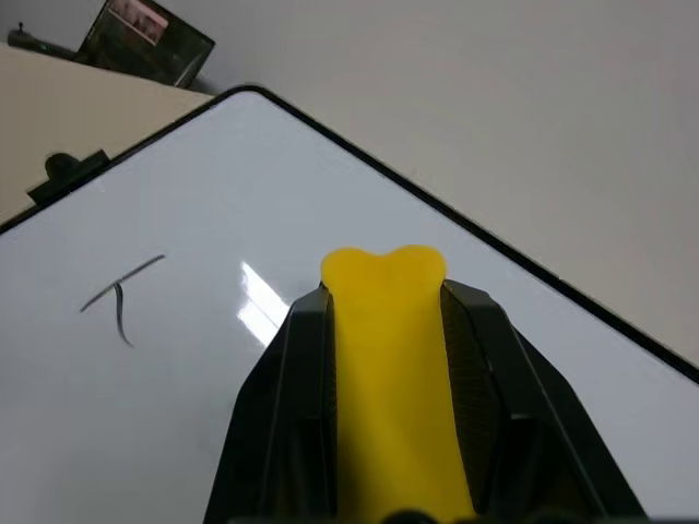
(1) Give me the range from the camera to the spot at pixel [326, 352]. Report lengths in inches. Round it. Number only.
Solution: 3
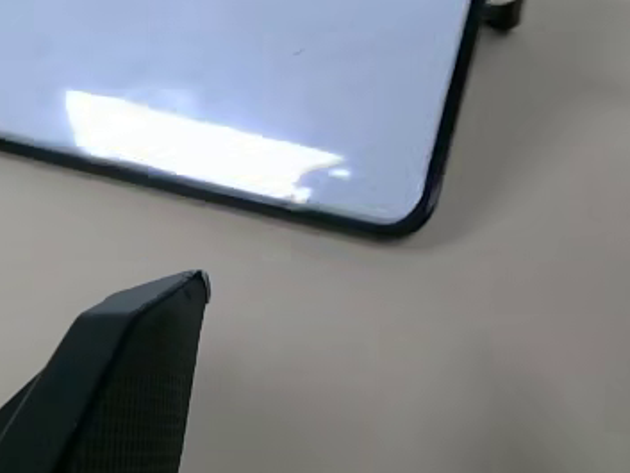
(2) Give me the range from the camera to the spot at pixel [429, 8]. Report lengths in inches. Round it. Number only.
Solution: 8
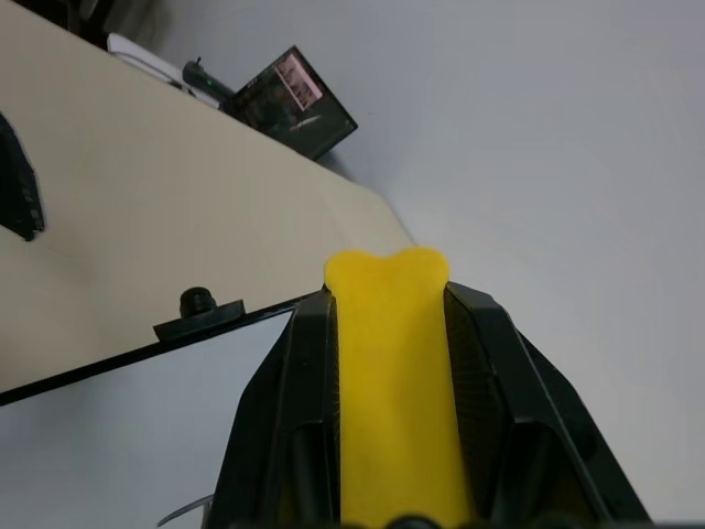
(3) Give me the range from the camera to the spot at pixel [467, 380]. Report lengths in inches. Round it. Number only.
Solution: 3
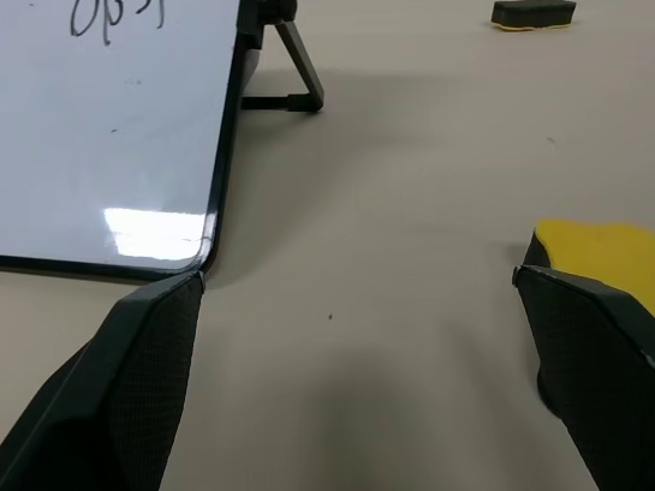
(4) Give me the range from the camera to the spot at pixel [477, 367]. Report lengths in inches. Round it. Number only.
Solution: 6
